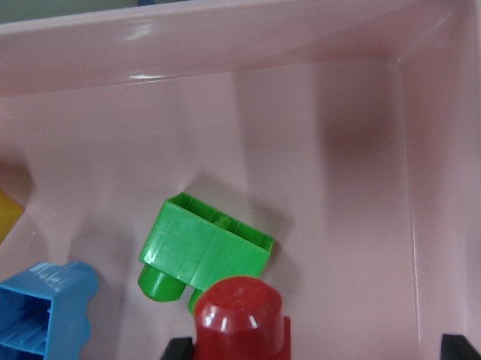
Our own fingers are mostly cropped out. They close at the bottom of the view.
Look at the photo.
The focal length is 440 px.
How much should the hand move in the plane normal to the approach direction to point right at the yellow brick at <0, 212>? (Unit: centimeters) Move the gripper 18.1 centimeters left and 3.7 centimeters up.
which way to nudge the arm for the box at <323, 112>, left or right It's right for the box at <323, 112>.
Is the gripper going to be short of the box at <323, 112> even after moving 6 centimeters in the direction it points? yes
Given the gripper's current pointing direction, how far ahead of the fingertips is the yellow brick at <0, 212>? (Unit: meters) Approx. 0.105 meters.
